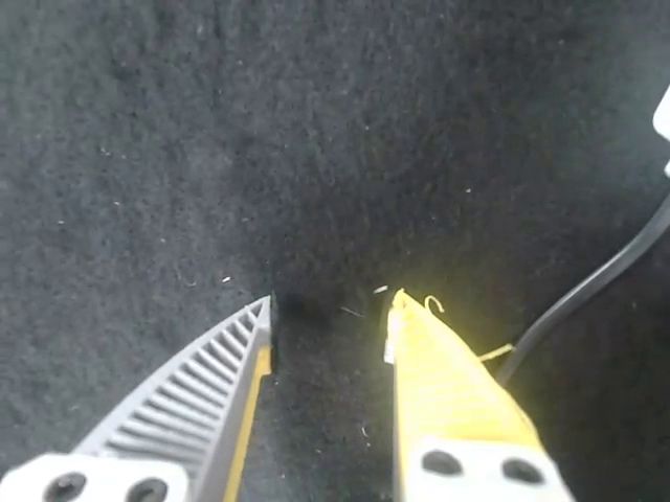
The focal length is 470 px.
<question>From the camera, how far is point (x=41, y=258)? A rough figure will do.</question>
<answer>13 cm</answer>
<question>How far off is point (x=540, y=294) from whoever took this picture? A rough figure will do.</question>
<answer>13 cm</answer>
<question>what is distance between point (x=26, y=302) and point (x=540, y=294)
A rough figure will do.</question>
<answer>14 cm</answer>
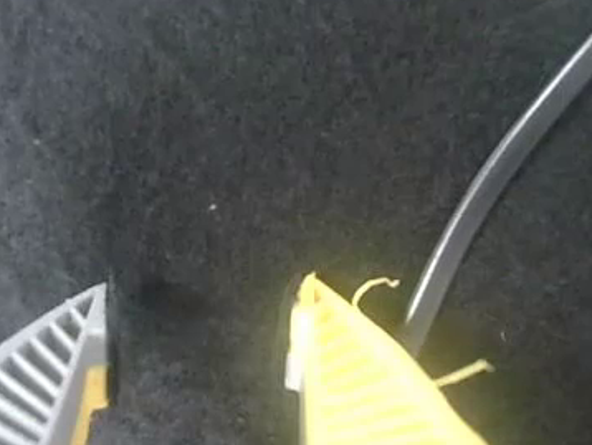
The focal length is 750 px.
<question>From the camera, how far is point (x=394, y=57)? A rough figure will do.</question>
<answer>12 cm</answer>
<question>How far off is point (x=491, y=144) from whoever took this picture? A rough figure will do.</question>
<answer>13 cm</answer>
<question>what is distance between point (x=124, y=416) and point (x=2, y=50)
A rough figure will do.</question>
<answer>6 cm</answer>
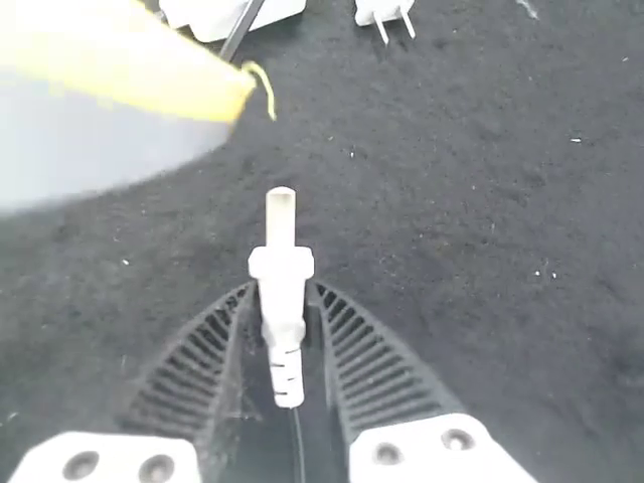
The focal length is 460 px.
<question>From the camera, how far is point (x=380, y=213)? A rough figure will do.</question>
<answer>18 cm</answer>
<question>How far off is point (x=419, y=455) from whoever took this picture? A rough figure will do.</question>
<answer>7 cm</answer>
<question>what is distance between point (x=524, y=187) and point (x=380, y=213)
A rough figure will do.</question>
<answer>6 cm</answer>
